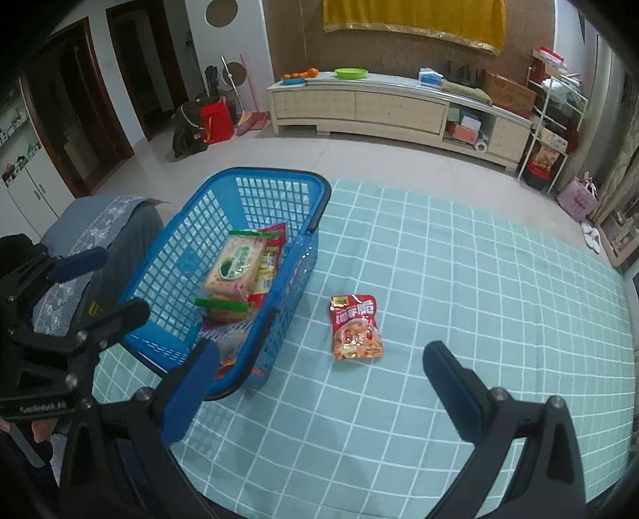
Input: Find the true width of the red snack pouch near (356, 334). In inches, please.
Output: 1.9 inches
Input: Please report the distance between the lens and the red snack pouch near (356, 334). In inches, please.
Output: 9.7 inches
